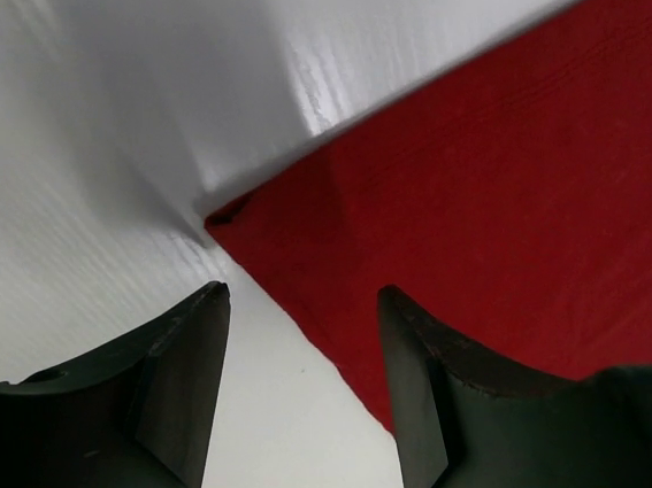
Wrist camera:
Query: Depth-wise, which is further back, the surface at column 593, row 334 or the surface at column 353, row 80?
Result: The surface at column 593, row 334
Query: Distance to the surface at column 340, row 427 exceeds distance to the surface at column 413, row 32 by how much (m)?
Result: Approximately 0.130 m
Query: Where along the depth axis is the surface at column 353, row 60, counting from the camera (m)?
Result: Approximately 0.127 m
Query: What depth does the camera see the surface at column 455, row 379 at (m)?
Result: Approximately 0.072 m
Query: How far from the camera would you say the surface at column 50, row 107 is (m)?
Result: Approximately 0.111 m
